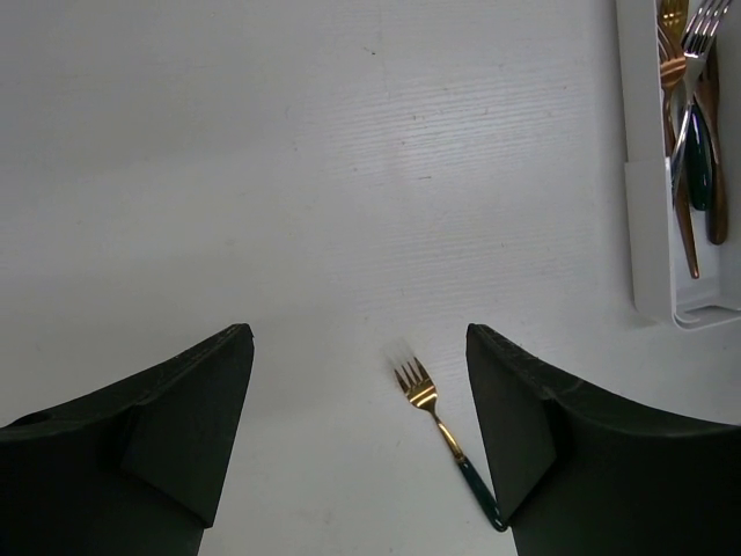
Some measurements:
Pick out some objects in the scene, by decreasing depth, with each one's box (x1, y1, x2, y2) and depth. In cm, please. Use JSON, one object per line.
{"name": "copper fork", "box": [394, 357, 508, 532], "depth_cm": 36.3}
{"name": "dark green handled utensil", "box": [685, 104, 713, 211], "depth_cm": 35.1}
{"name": "white plastic tray", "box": [616, 0, 741, 330], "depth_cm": 34.1}
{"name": "silver fork", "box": [670, 0, 733, 198], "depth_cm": 33.5}
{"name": "copper fork", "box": [658, 19, 699, 279], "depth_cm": 33.1}

